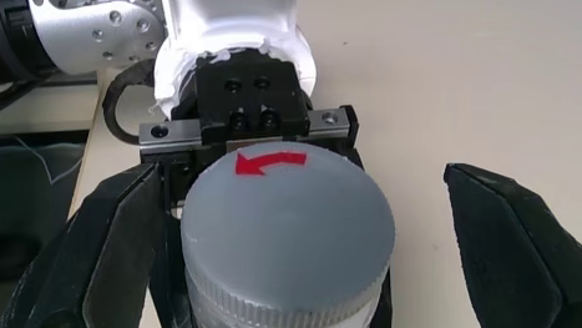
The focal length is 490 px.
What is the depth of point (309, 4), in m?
0.55
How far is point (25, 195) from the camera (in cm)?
106.0
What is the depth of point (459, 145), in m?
0.39
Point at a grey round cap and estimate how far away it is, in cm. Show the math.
Pixel: (287, 227)
Endpoints: (183, 223), (392, 248)
Span in the image = √((392 - 183)² + (248 - 223)²) = 210 px
Real span ≈ 4.4 cm
Depth = focal length · real span / span in the image = 490 · 4.4 / 210 = 10.3 cm
